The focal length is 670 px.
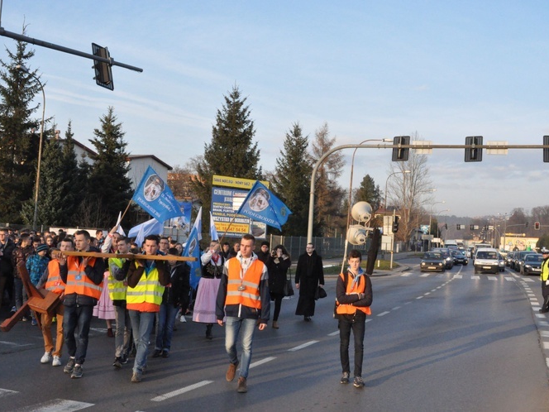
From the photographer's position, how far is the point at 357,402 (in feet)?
25.1

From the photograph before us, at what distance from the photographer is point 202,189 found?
165 feet

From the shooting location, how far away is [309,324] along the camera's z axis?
15.2 m

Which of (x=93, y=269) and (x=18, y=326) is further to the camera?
(x=18, y=326)

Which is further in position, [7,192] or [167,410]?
[7,192]

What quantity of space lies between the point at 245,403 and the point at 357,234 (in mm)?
14617

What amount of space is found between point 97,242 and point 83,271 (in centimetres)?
966

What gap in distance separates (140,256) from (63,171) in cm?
4163

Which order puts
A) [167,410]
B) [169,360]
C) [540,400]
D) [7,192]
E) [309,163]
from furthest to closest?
[309,163]
[7,192]
[169,360]
[540,400]
[167,410]

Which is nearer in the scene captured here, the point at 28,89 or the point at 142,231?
the point at 142,231

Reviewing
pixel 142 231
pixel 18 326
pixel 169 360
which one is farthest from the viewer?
pixel 142 231

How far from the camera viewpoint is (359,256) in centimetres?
899

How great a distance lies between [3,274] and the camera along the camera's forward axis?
46.3 ft

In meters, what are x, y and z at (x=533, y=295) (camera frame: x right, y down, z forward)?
(10.15, 3.51, 26.27)

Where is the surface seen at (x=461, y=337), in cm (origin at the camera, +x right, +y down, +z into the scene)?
(382, 269, 1370)

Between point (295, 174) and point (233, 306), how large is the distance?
2091 inches

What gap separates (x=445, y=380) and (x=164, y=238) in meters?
5.51

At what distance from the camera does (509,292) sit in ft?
91.5

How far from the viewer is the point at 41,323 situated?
9164 millimetres

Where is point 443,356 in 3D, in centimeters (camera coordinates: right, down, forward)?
(286, 254, 1135)

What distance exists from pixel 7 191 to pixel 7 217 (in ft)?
6.04

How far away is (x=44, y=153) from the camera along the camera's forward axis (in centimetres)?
4499

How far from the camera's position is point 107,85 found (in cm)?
1549
